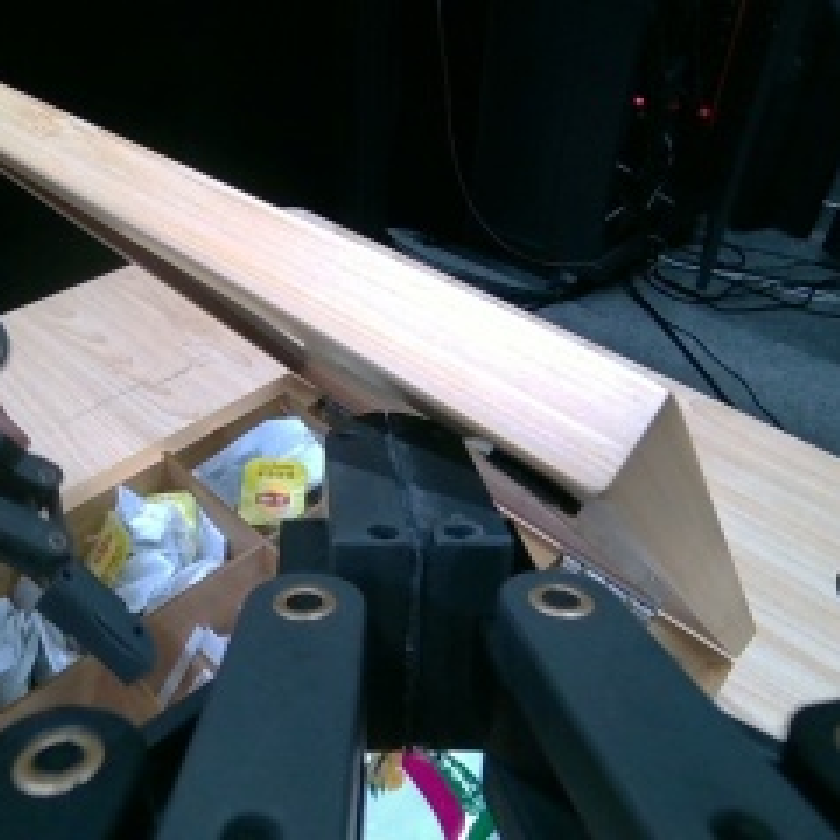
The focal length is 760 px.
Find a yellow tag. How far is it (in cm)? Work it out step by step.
Location: (278, 481)
Endpoints: (243, 491), (306, 491)
Span in the image = 306 - 243 = 63 px
True span ≈ 2.8 cm
Depth = focal length · true span / span in the image = 760 · 2.8 / 63 = 33.8 cm
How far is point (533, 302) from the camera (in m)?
1.71
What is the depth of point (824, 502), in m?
0.40
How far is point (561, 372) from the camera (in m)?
0.07
